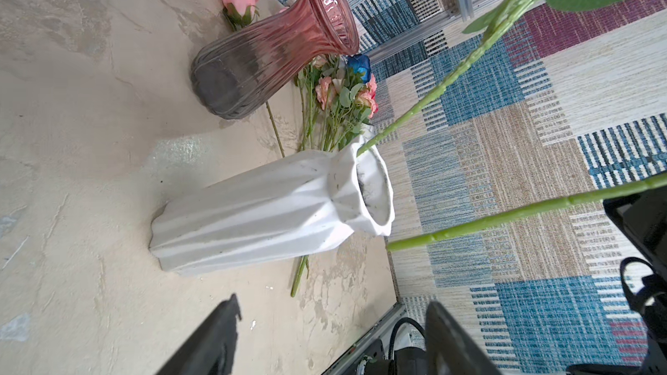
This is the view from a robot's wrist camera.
measured fingertip distance to the white vase ... 119 mm
TCP to the stem at pixel (662, 179) along tool axis ... 71 mm
TCP correction for the stem at pixel (662, 179) ... Right by 186 mm, then up by 6 mm
